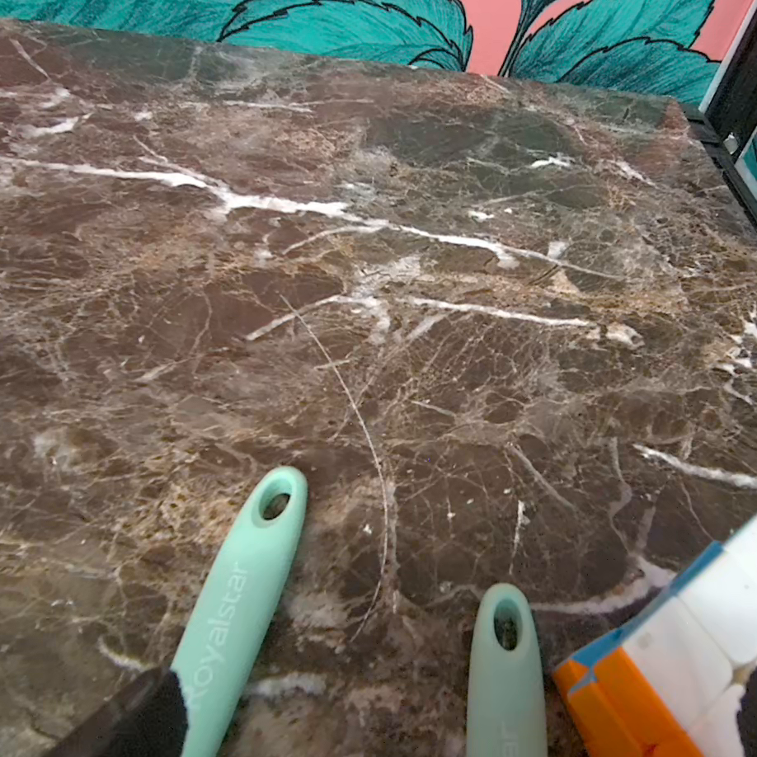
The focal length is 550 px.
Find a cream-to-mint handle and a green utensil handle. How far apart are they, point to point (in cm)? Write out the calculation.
Cream-to-mint handle: pixel (247, 574), depth: about 15.3 cm
Green utensil handle: pixel (505, 715), depth: about 14.4 cm
Offset in the image plane: about 7.7 cm
Depth offset = 15.3 - 14.4 = 0.9 cm
Total distance = sqrt(offset in the image plane^2 + depth offset^2) = sqrt(7.7^2 + 0.9^2) = 7.8 cm
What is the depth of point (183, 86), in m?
0.31
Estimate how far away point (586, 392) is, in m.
0.23
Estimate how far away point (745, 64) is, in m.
0.42
